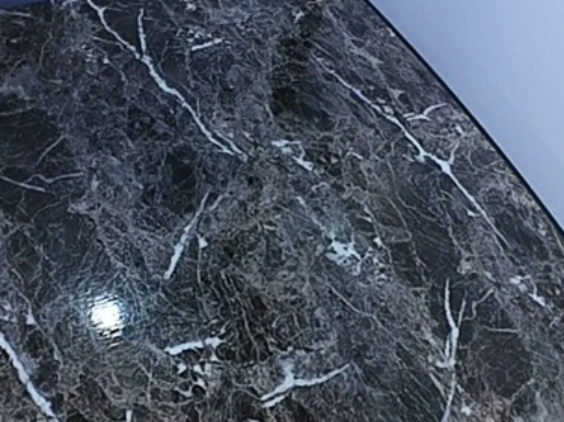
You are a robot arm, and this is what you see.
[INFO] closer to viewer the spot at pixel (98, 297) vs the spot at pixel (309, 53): The spot at pixel (98, 297)
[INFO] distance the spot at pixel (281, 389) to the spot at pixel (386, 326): 3.9 inches
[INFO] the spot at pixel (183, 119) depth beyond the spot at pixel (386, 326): 2.7 inches
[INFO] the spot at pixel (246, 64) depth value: 20.3 inches
